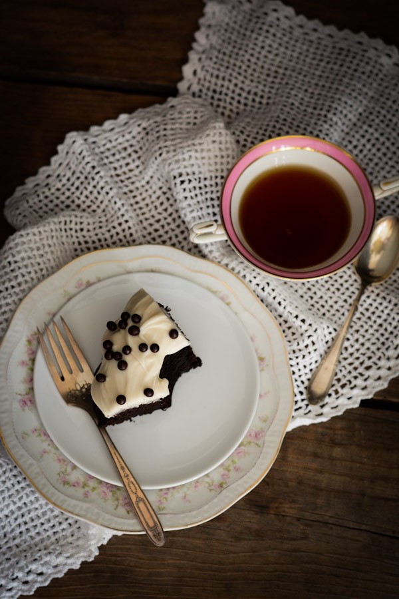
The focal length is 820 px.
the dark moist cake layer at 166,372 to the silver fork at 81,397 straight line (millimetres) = 61
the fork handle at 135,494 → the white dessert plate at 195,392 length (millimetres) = 81
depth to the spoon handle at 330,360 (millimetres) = 599
